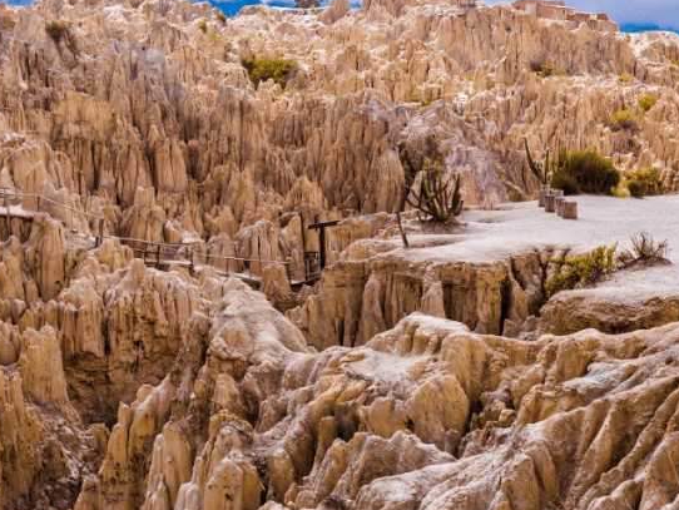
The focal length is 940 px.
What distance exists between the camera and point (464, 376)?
11436mm

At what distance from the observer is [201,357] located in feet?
49.8

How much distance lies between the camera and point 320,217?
34.7 metres

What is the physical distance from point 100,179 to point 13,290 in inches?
382

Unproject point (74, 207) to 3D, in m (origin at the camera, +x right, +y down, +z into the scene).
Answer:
(-8.88, -1.60, 31.02)

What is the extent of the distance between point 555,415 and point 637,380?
43.0 inches

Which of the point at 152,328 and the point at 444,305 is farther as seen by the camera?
the point at 152,328

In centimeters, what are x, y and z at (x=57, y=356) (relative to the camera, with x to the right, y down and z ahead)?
(-729, 262, 2380)

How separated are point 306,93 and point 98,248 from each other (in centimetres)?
2076

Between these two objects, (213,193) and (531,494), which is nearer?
(531,494)

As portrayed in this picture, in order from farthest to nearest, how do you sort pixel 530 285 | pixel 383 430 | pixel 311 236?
pixel 311 236 → pixel 530 285 → pixel 383 430

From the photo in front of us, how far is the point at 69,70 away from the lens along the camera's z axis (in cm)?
4051

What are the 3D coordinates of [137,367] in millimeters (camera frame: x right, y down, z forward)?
(-5733, 3197, 26274)

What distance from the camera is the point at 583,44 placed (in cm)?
6407

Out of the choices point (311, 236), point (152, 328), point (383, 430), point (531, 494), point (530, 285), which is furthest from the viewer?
point (311, 236)

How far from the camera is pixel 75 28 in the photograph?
158ft

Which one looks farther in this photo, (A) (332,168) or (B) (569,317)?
(A) (332,168)

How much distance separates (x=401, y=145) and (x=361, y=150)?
178 centimetres

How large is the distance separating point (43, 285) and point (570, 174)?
17.8 m

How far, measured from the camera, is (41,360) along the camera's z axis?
76.7 ft

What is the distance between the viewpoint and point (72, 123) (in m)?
35.8

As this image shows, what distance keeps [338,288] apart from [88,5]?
57.5m

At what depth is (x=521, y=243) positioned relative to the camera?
19.5 metres
